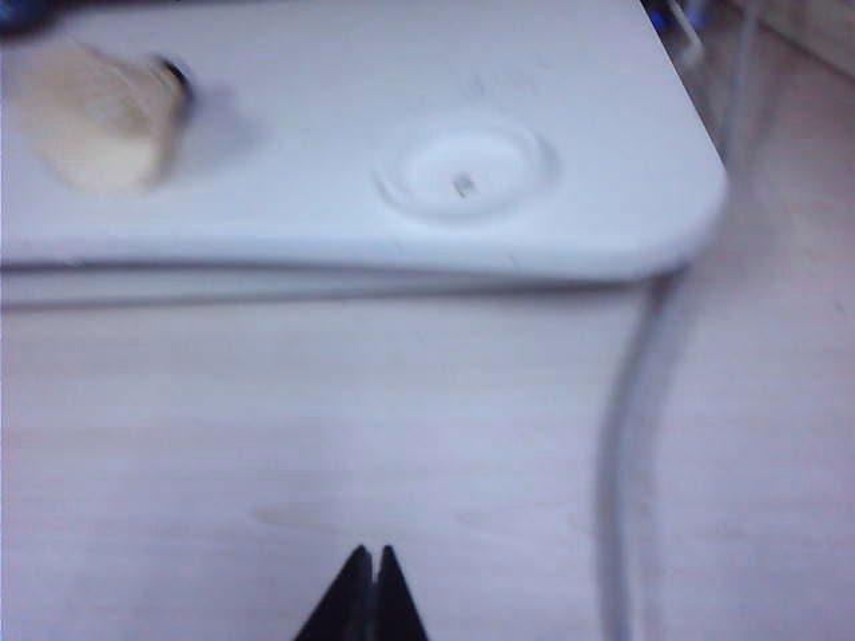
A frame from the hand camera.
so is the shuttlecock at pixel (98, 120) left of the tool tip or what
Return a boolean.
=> true
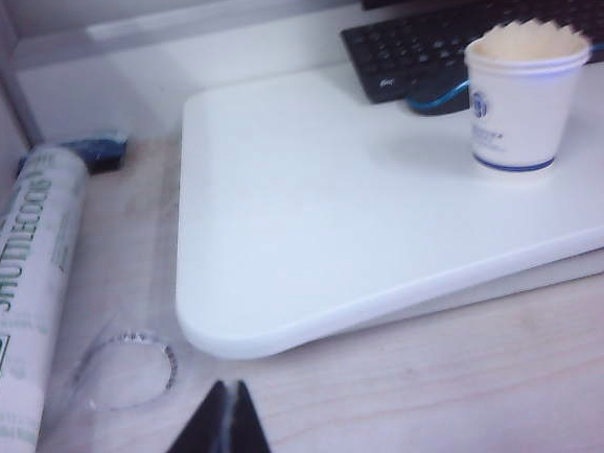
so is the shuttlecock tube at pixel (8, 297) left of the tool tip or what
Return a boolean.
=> true
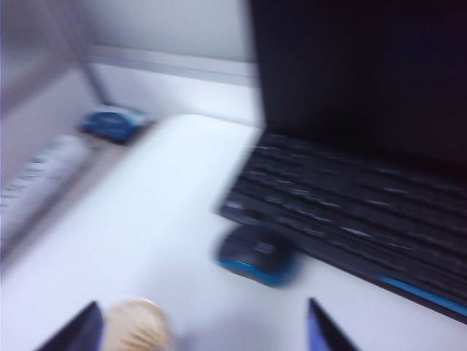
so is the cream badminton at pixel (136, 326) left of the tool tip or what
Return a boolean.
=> true
